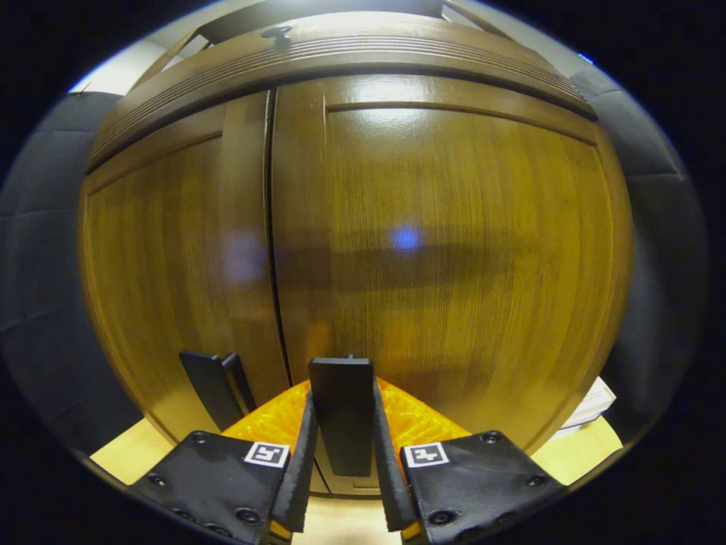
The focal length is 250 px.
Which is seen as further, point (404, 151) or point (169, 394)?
point (169, 394)

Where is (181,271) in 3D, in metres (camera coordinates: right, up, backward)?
(-0.119, 0.002, -0.127)

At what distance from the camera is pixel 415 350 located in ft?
0.432

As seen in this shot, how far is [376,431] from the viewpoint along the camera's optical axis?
82mm

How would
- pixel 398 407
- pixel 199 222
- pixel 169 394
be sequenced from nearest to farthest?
pixel 398 407
pixel 199 222
pixel 169 394

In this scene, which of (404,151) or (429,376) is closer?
(404,151)

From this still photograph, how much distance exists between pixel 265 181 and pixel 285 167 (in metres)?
0.014

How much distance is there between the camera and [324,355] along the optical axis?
0.134 m

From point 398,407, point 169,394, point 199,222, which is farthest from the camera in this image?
point 169,394

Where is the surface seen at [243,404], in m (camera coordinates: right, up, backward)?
(-0.084, -0.106, -0.133)

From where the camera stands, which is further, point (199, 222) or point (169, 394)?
point (169, 394)

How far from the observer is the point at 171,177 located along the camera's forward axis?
113mm

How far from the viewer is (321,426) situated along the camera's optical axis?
0.108 m

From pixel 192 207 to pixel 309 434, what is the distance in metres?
0.155

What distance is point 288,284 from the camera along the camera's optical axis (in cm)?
12.7

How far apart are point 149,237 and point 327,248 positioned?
0.444ft

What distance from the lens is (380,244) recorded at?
0.396 feet

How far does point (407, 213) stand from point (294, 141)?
7.6cm

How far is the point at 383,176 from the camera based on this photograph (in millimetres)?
113

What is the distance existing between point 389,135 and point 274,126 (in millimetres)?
65

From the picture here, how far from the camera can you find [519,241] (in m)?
0.115

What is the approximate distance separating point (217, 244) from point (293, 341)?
8.0cm

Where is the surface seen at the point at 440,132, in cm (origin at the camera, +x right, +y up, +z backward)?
(4.3, 8.6, -10.5)
